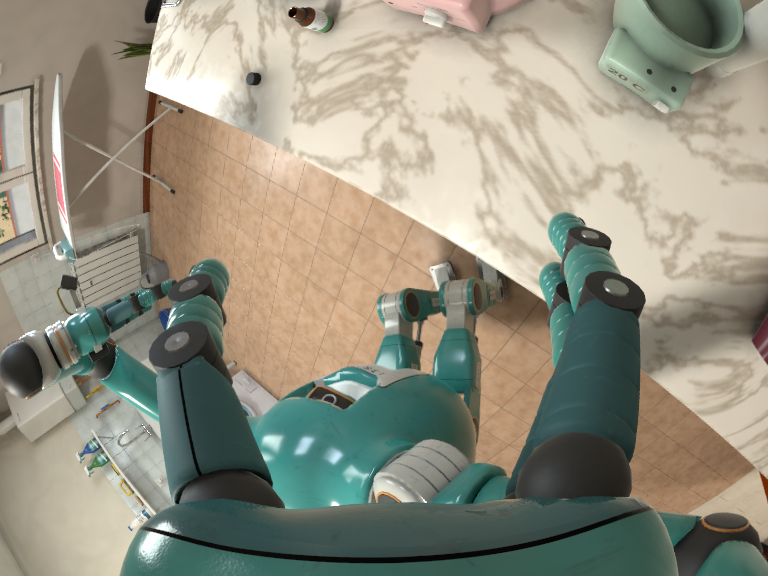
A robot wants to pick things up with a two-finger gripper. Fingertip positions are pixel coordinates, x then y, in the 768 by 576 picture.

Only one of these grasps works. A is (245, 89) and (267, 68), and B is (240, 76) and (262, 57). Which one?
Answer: A

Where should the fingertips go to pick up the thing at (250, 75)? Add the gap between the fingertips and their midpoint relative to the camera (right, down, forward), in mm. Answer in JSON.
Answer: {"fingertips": [[254, 91], [258, 66]], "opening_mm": 43, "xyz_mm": [-204, -333, 426]}

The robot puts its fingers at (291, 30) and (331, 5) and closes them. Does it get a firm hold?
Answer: Yes

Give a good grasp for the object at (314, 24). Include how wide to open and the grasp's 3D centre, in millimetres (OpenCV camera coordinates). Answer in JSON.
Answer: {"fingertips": [[302, 34], [318, 2]], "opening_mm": 49, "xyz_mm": [-93, -342, 313]}

